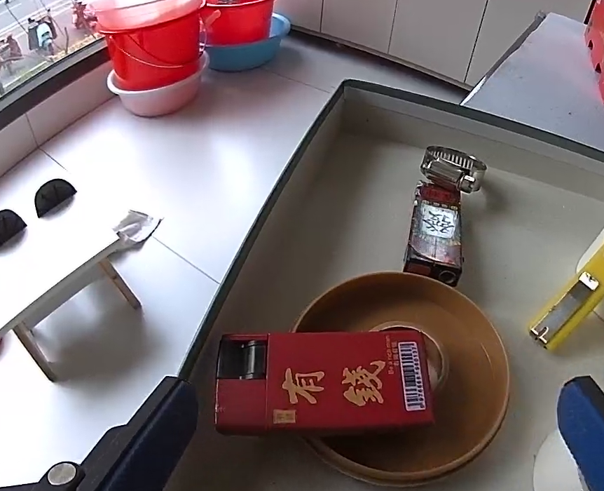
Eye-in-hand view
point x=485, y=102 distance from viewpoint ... 30 cm
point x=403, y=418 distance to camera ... 12 cm
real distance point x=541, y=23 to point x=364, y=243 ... 51 cm
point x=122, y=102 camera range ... 129 cm
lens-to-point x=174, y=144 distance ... 114 cm
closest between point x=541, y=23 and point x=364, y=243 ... Point x=364, y=243
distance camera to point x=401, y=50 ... 132 cm
